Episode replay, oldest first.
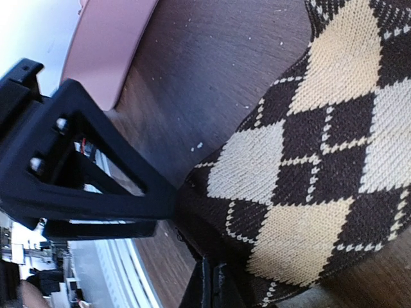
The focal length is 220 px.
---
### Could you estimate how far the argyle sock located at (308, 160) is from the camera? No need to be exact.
About 71 millimetres.

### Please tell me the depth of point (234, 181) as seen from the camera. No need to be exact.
About 95 millimetres.

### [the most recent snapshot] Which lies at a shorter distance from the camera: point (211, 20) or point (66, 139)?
Point (66, 139).

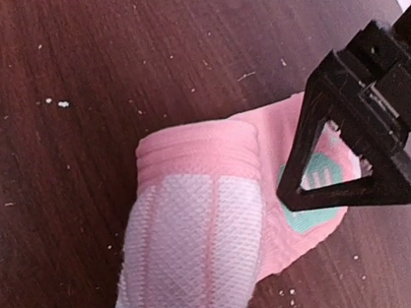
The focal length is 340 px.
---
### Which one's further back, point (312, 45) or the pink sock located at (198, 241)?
Point (312, 45).

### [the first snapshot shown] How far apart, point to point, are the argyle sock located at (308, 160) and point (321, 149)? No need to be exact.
About 6 millimetres.

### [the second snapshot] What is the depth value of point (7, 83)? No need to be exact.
About 130 millimetres.

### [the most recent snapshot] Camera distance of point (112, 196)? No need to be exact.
About 147 millimetres.

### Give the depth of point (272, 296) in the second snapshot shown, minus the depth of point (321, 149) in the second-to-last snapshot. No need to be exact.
117 millimetres.

